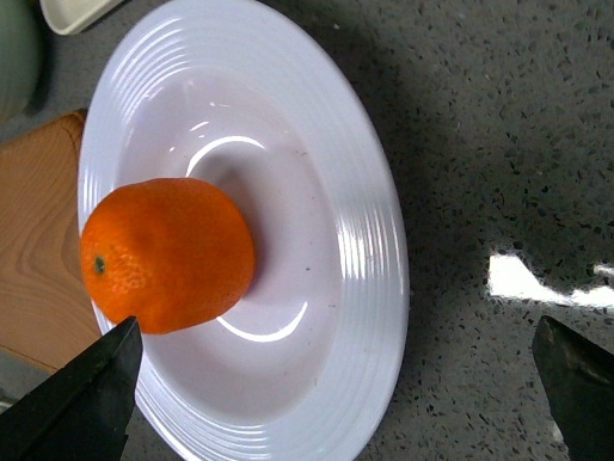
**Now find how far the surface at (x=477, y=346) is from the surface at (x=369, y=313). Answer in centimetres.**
4.2 centimetres.

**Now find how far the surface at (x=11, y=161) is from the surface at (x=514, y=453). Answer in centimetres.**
45.2 centimetres.

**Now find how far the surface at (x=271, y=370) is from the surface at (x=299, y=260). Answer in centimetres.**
5.4 centimetres.

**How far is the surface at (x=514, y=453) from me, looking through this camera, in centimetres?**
16.7 centimetres.

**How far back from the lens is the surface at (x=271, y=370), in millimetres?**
222 millimetres.

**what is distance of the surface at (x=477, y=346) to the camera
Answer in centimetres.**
17.0 centimetres.

